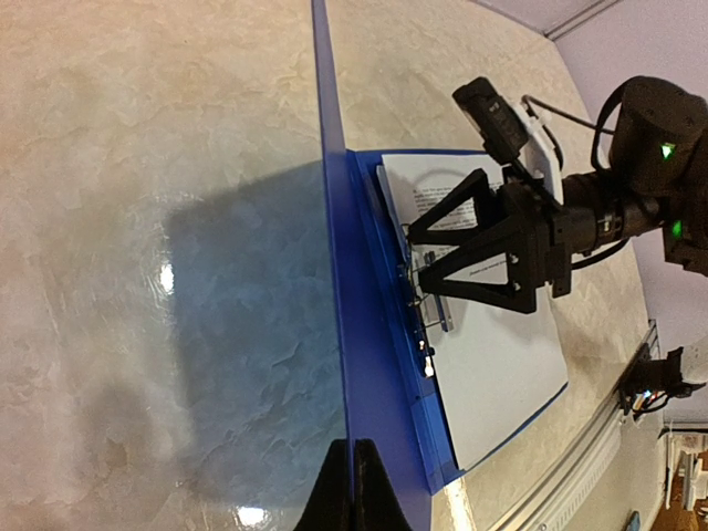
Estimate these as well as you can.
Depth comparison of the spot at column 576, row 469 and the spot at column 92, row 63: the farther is the spot at column 576, row 469.
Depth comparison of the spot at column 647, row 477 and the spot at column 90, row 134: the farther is the spot at column 647, row 477.
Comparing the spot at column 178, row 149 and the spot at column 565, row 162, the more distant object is the spot at column 565, row 162.
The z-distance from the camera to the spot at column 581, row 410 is 44.2 centimeters.
